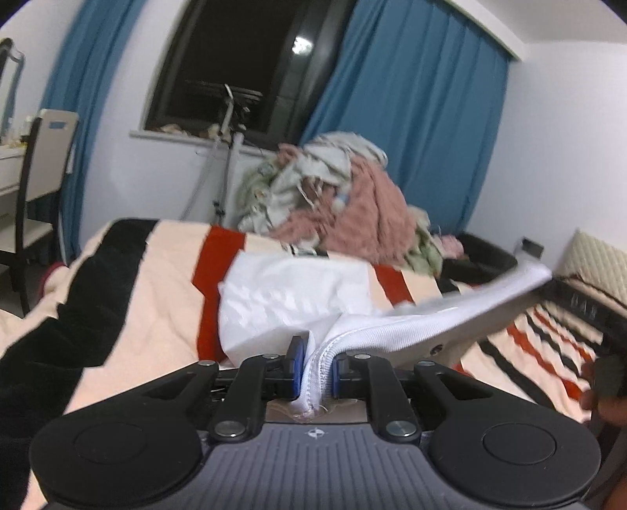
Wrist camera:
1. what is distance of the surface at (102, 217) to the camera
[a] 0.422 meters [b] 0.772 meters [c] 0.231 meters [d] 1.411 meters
d
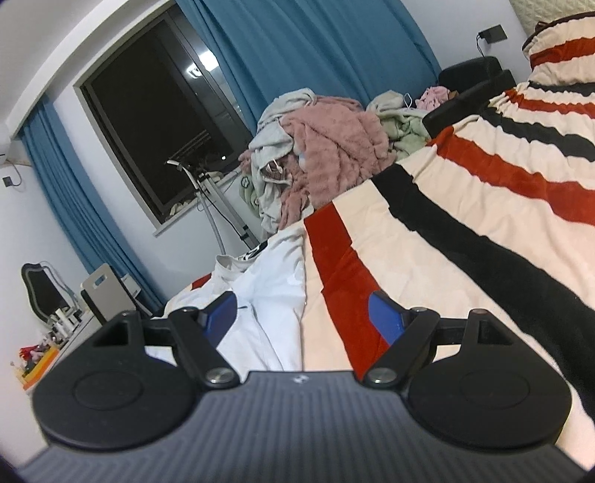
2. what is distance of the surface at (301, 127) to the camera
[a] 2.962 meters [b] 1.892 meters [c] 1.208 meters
c
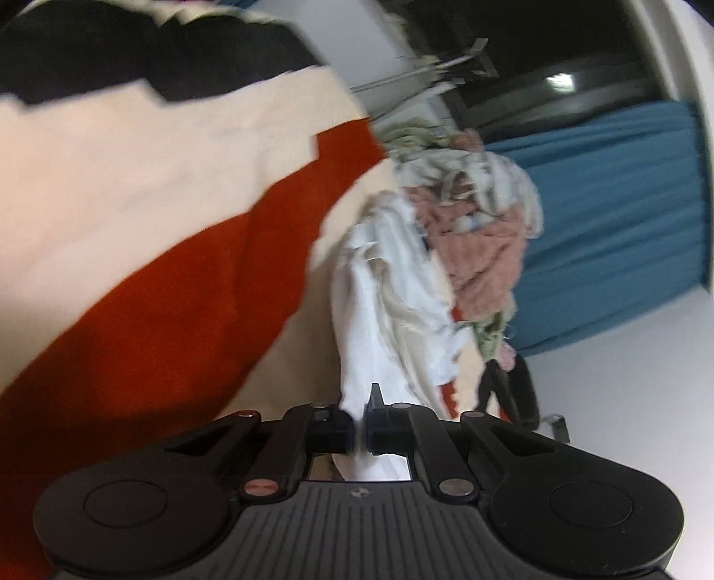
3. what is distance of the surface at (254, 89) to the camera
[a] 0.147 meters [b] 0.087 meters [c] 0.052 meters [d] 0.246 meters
d
